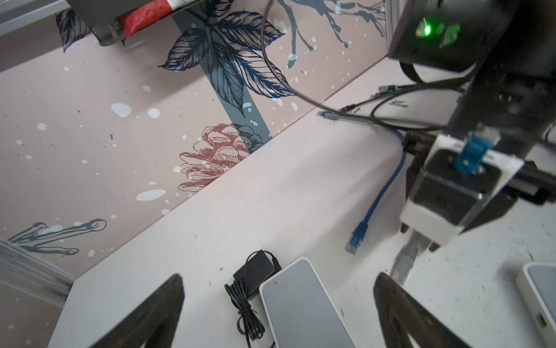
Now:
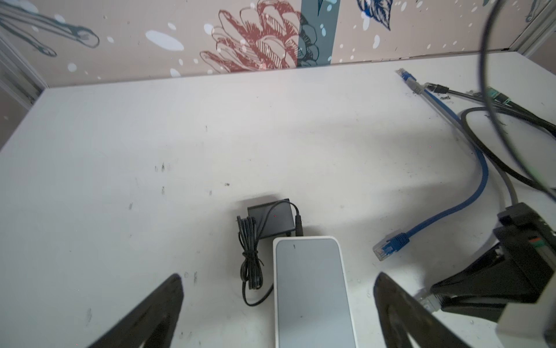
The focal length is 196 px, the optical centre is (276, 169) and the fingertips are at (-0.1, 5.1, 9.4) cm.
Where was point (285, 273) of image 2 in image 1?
[275, 309]
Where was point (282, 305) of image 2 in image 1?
[279, 335]
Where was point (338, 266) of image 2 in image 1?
[314, 279]
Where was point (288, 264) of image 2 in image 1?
[275, 301]
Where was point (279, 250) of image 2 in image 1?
[265, 293]
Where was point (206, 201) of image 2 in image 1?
[208, 292]
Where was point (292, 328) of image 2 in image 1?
out of view
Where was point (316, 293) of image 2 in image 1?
[303, 310]
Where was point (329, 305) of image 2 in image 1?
[317, 317]
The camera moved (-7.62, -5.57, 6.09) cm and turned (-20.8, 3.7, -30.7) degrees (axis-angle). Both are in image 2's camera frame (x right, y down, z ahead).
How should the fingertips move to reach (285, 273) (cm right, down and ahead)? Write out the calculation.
Match in image 1: (275, 309)
Lens distortion: small
With the camera's turn undone = (275, 309) rotated by (20.8, -3.7, 30.7) degrees = (220, 205)
Shift in y = 205 - 273 = -68 px
Pixels from centre = 205 - 169 = 36 px
Depth = (focal length * move down - pixels from centre * move ahead) / shift = (196 * (-5.57) - 36 * 6.09) / (-68) = (-1091.72 - 219.24) / (-68) = -1310.96 / (-68) = 19.3 cm
Right of the camera: about 0.9 cm
Down from the camera: about 9.6 cm
Offset = (right, down, depth) - fingertips = (0.9, 9.6, 19.3) - (-0.1, 5.1, 9.4) = (1.0, 4.5, 9.9) cm
Between the fingers? no
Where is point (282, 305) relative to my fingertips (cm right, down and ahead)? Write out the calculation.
Match in image 1: (279, 335)
Lens distortion: small
With the camera's turn undone = (279, 335) rotated by (20.8, -3.7, 30.7) degrees = (214, 222)
Shift in y = 222 - 305 = -83 px
Pixels from centre = 222 - 169 = 53 px
Depth = (focal length * move down - pixels from centre * move ahead) / shift = (196 * (-5.57) - 53 * 6.09) / (-83) = (-1091.72 - 322.77) / (-83) = -1414.49 / (-83) = 17.0 cm
Right of the camera: about 0.5 cm
Down from the camera: about 11.1 cm
Offset = (right, down, depth) - fingertips = (0.5, 11.1, 17.0) - (-0.1, 5.1, 9.4) = (0.6, 6.0, 7.6) cm
Between the fingers? no
